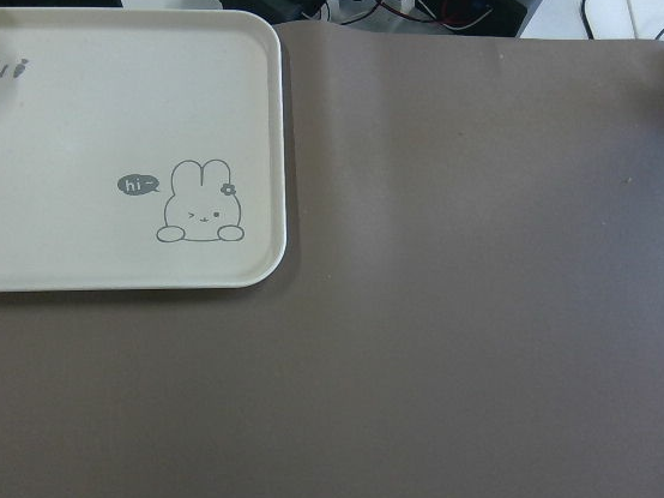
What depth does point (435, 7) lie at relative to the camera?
557mm

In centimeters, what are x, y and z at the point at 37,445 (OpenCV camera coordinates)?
(-18.1, 12.1, 33.2)

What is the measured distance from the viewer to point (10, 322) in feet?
1.161

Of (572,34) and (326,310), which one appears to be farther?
(572,34)

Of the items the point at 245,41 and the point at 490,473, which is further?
the point at 245,41

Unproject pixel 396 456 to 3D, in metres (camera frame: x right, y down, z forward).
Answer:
(0.041, 0.132, 0.352)

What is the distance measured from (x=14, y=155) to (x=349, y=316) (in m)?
0.261

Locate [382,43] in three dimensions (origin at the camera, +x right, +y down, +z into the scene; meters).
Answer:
(0.040, -0.163, 0.450)

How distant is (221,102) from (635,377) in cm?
35.2

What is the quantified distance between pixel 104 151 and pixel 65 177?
0.032 meters

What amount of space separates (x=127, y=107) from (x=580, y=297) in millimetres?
354

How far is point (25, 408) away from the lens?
33.8 centimetres

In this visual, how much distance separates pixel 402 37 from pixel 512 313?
0.765 ft

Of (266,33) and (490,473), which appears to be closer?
(490,473)

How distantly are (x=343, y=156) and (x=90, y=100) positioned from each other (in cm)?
19.1

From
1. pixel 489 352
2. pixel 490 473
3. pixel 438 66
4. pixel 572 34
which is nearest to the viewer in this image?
pixel 490 473

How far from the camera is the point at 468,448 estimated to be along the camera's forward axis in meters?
0.358

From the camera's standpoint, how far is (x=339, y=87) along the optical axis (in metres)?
0.434

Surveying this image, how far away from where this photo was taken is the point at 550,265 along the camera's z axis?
40.5 centimetres

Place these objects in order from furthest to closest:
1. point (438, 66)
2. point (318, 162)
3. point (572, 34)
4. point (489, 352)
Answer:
point (572, 34), point (438, 66), point (318, 162), point (489, 352)

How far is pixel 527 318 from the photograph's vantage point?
15.36 inches

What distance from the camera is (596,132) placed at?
1.455ft

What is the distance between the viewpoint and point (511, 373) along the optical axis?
377 mm
